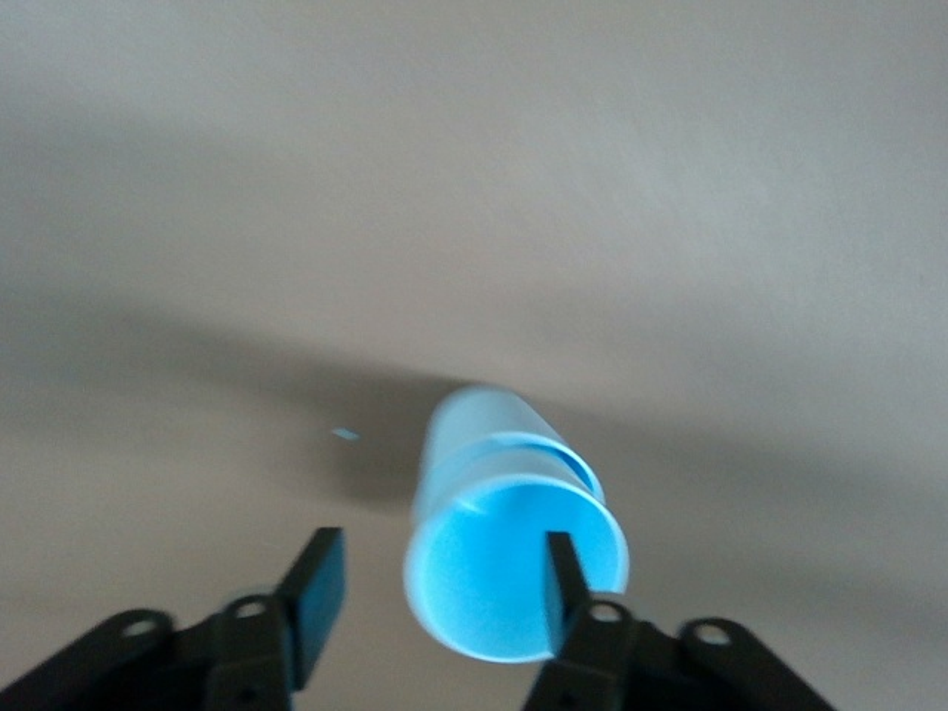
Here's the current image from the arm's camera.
### Along the line the hand is pointing, how far ahead of the fingertips does the stacked light-blue plastic cups lie in inches? A rough figure will do.
Still 2 in.

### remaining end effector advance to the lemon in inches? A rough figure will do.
There isn't a lemon in this view.

